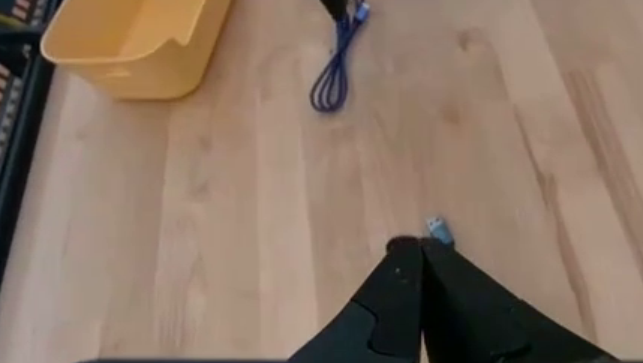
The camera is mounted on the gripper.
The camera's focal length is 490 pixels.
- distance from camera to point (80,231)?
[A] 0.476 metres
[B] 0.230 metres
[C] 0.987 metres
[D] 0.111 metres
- [A]
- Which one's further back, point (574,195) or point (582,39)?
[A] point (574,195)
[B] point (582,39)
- [B]
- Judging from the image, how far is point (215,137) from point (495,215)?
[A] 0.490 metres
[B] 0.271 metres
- [B]
